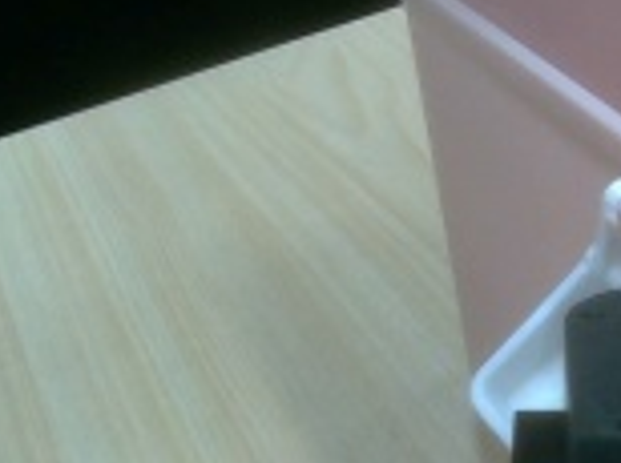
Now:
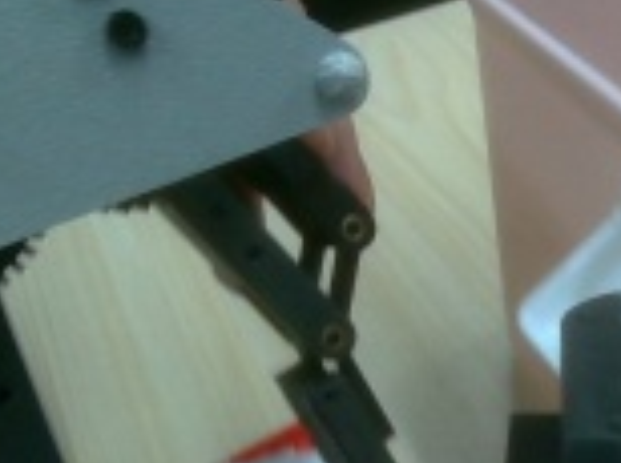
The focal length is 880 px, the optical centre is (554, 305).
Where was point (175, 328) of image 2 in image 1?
[89, 384]
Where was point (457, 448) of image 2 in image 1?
out of view
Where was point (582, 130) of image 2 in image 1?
[541, 142]
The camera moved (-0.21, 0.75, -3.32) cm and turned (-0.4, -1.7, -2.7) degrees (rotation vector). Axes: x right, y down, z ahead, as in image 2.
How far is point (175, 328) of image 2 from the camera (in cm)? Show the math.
Match in image 1: (89, 384)
Lens distortion: small
Corrected for the turn = (89, 384) rotated by (0.4, 1.7, 2.7) degrees = (119, 356)
Shift in x = 119 - 175 = -56 px
Pixels from centre = 119 - 554 = -435 px
Depth = (focal length * move right - pixels from centre * move ahead) / shift = (880 * (-0.21) - (-435) * (-3.32)) / (-56) = (-184.8 - 1444.2) / (-56) = -1629 / (-56) = 29.1 cm
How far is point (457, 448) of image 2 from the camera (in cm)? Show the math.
Match in image 1: out of view, so can't triangulate
Depth ≈ 25.3 cm
